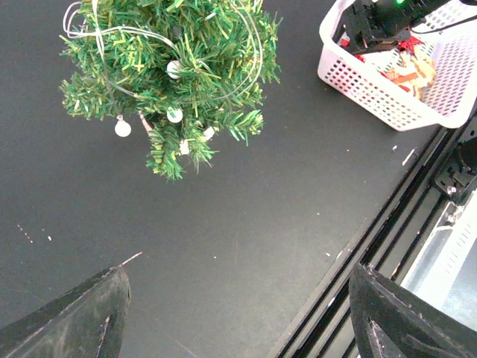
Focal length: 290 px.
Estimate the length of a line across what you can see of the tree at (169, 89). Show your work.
Actual span ≈ 19.7 cm
Edge pixels: (62, 89), (261, 89)
Apparent span = 261 − 62 = 199 px
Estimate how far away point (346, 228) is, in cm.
46.1
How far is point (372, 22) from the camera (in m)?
0.417
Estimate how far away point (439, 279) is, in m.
0.465
